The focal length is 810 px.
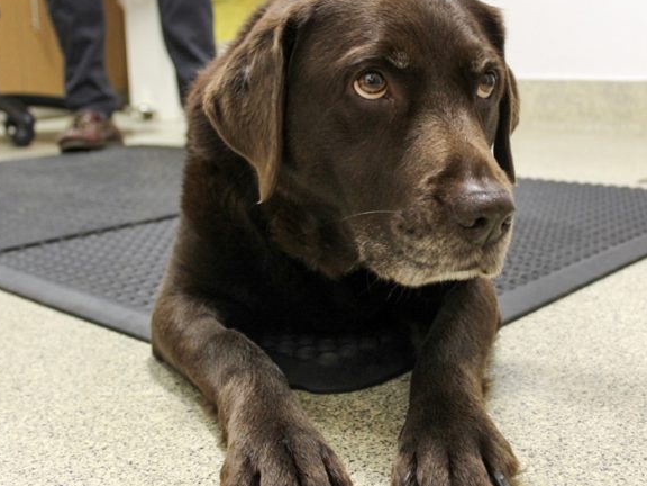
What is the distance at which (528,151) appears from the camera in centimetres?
315

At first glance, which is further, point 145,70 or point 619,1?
point 145,70

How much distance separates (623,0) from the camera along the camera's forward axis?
3.34 meters

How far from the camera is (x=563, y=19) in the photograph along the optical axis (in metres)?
3.57

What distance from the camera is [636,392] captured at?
3.56ft

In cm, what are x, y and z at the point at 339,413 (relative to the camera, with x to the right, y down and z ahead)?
(2, 22, 105)

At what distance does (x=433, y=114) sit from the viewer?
3.28 ft

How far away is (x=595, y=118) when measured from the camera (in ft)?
11.6

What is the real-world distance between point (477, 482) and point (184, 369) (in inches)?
18.0

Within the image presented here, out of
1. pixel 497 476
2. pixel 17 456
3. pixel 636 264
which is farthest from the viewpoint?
pixel 636 264

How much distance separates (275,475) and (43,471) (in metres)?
0.30

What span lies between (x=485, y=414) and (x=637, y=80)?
2829 millimetres

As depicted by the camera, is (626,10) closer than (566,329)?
No

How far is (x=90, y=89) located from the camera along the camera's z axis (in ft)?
11.8

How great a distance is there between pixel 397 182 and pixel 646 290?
0.78 metres

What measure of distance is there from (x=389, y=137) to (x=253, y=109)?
18 cm

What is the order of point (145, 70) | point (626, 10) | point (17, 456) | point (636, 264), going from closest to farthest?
1. point (17, 456)
2. point (636, 264)
3. point (626, 10)
4. point (145, 70)

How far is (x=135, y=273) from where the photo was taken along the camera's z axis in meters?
1.67

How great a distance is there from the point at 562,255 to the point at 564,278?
16 centimetres

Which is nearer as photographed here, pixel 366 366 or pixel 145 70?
pixel 366 366

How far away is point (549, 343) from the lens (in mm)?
1278

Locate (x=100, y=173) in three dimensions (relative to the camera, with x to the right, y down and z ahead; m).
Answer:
(-0.80, -0.25, 2.93)

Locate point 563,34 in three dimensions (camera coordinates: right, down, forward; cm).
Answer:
(106, -92, 359)
